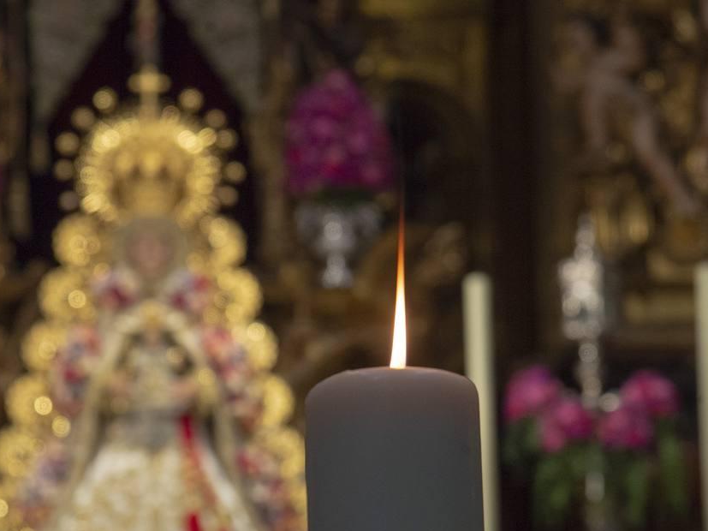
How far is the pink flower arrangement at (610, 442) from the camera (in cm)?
628.6
